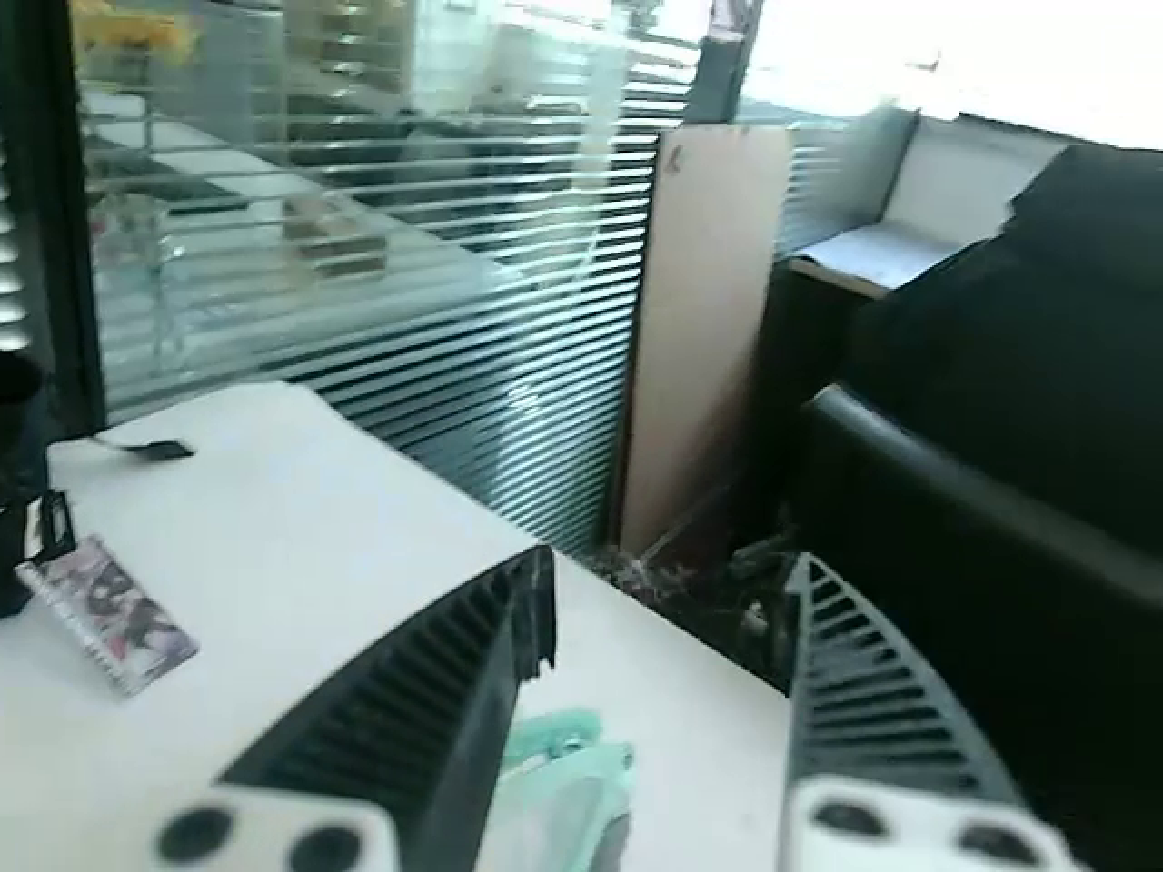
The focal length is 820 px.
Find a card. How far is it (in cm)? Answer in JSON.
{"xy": [100, 609], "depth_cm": 47.8}
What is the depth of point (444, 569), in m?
0.606
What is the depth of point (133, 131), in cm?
65.4
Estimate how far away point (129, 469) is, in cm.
64.0
